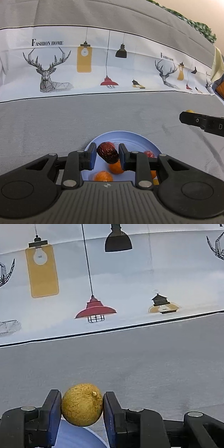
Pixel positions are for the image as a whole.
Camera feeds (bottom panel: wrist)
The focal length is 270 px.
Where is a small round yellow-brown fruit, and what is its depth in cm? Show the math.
Location: (82, 404)
Opposite edges: (82, 383), (82, 426)
Apparent size = 426 - 383 = 43 px
True size ≈ 2.2 cm
Distance = focal length × true size / apparent size = 270 × 2.2 / 43 = 13.8 cm
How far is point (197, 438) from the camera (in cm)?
7.4
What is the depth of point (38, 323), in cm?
53.8
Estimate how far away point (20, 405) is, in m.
0.371
